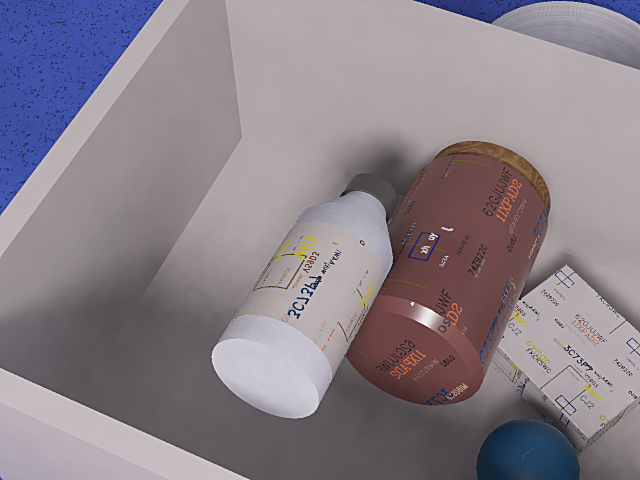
- distance from camera to the box seen at column 571, row 358: 582 millimeters
- distance between the box seen at column 571, row 358 and point column 385, row 228: 157 millimeters
- shallower of point column 89, row 291 and the bottle seen at column 310, row 301: the bottle seen at column 310, row 301
- the jar seen at column 453, row 274 z-depth: 522 millimeters
- point column 497, row 47 observed depth: 533 millimeters
